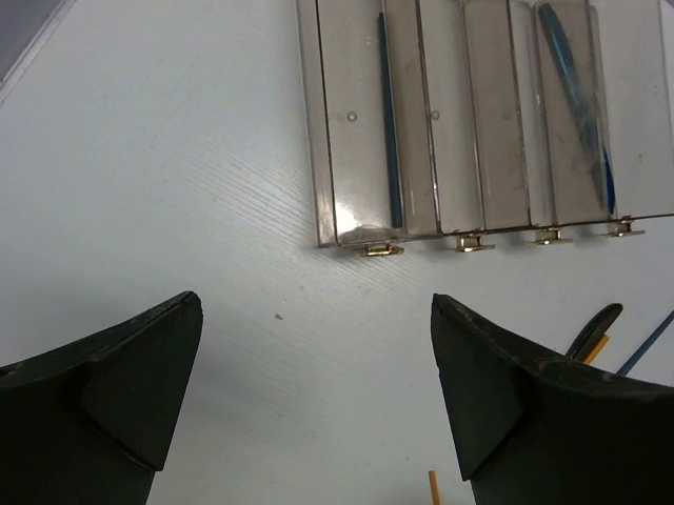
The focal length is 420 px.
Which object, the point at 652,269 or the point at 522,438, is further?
the point at 652,269

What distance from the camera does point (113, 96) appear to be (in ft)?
1.022

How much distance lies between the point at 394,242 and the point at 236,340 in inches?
6.13

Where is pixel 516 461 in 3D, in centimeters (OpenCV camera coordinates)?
(3.7, 4.0, 8.0)

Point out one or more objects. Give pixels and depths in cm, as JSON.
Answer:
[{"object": "dark slim stick", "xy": [390, 126], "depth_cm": 36.3}, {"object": "blue knife", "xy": [574, 84], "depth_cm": 40.8}]

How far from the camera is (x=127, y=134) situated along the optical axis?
12.34 inches

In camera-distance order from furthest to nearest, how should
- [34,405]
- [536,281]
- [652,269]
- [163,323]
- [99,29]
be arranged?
[652,269], [536,281], [99,29], [163,323], [34,405]

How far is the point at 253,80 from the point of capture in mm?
336

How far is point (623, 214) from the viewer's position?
42.0cm

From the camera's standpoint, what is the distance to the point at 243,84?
0.334 m

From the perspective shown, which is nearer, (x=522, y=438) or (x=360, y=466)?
(x=522, y=438)

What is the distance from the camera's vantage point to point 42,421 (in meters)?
0.069

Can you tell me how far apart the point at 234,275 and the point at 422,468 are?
0.237m

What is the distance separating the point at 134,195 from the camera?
1.029 feet

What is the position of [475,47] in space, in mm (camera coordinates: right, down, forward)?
(137, -196, 384)

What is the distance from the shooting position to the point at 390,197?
36.1cm

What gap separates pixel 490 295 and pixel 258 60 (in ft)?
0.949

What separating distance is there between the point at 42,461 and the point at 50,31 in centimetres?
34.7
